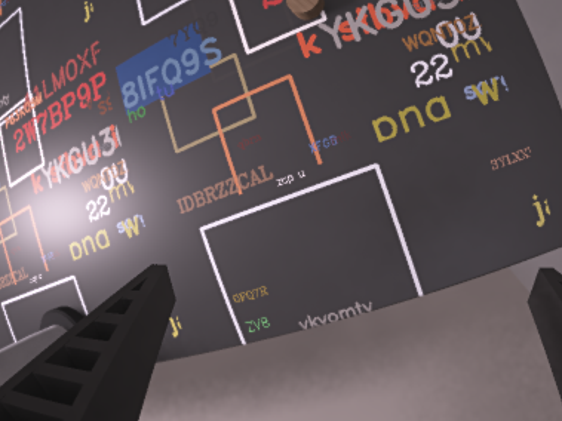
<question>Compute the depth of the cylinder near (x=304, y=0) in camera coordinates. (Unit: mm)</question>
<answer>Approximately 350 mm.</answer>
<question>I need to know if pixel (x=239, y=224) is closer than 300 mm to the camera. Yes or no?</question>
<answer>No.</answer>
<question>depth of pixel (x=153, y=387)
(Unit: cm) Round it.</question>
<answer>Approximately 118 cm.</answer>
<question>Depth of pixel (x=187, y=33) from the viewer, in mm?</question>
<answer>Approximately 410 mm.</answer>
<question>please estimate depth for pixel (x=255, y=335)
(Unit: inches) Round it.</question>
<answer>Approximately 16 in.</answer>
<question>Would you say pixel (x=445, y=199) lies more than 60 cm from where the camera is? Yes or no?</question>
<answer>No.</answer>
